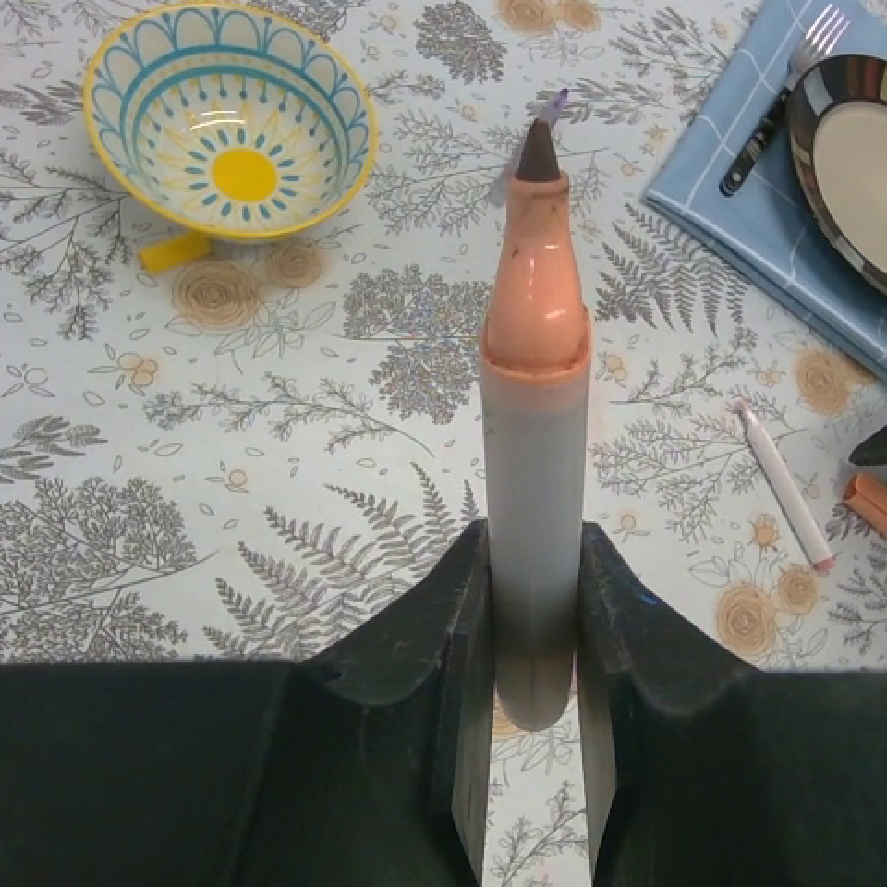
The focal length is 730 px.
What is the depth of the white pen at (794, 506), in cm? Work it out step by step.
Real size ≈ 11.2 cm
Edges: (739, 403), (827, 569)
Apparent size = √((827 − 739)² + (569 − 403)²) = 188 px
Depth = focal length × real size / apparent size = 730 × 11.2 / 188 = 43.5 cm
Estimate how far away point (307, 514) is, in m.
0.34
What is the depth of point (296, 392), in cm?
35.0
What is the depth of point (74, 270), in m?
0.33
